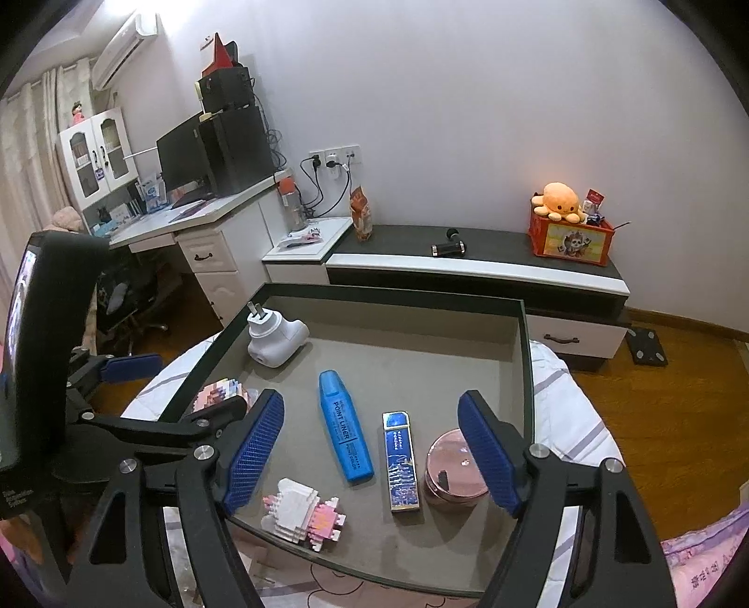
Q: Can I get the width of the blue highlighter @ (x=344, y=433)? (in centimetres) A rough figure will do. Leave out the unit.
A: 3
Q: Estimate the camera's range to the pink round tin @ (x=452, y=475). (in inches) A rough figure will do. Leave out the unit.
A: 5
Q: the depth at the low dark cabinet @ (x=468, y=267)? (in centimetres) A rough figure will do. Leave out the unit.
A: 92
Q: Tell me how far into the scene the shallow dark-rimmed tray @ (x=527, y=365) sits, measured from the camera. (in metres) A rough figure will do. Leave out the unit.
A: 0.19
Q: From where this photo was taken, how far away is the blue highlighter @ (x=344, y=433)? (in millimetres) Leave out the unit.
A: 208
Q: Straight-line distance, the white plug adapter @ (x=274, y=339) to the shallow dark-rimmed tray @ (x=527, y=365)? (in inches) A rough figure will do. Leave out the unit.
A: 9
